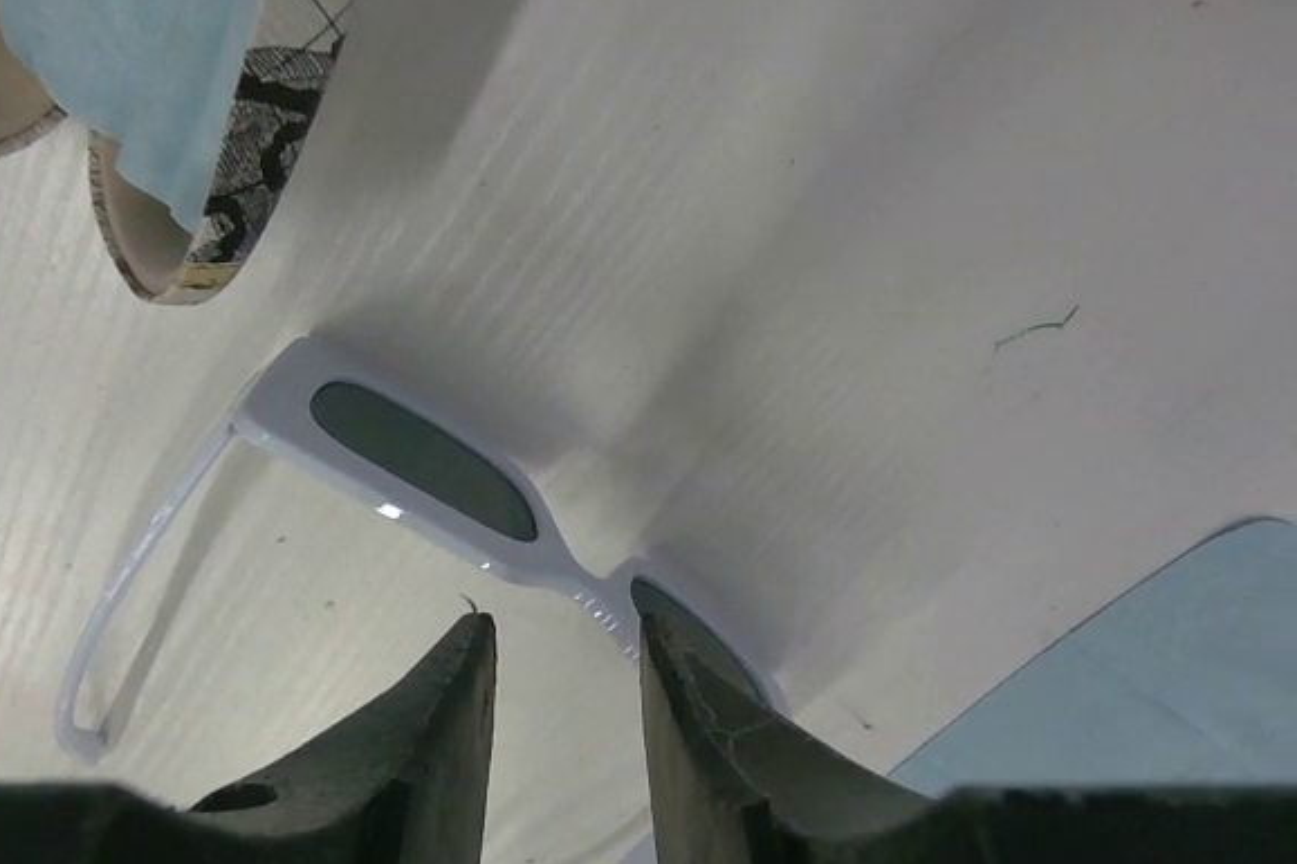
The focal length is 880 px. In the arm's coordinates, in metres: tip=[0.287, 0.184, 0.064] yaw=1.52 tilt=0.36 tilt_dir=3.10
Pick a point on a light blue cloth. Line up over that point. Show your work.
Light blue cloth: at (142, 66)
Where the gripper would land: (570, 478)
Offset right in the picture ≈ -0.068 m
Offset up in the picture ≈ 0.084 m
Picture right, in the arm's axes = (cos(yaw), sin(yaw)) = (cos(1.52), sin(1.52)) = (0.051, 0.999)
Picture up, in the arm's axes = (-sin(yaw), cos(yaw)) = (-0.999, 0.051)
Move = offset right × picture right + offset up × picture up = -0.068 × (0.051, 0.999) + 0.084 × (-0.999, 0.051) = (-0.087, -0.064) m
Goal = tip + move = (0.287, 0.184) + (-0.087, -0.064) = (0.200, 0.120) m
Distance to move = √((-0.087)² + (-0.064)²) = 0.108 m
Already lined up (within 0.02 m)? 0.108 ≥ 0.02, so no
